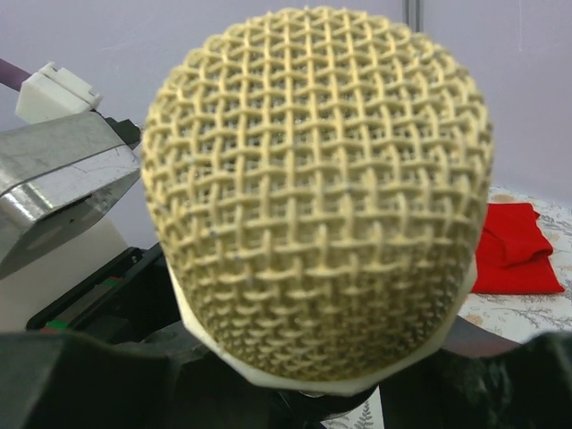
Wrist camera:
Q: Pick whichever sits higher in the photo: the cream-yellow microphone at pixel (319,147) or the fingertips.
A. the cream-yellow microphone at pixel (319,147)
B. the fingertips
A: A
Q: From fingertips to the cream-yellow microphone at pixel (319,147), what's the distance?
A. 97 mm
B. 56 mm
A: A
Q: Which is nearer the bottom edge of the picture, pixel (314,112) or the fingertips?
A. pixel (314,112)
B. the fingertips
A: B
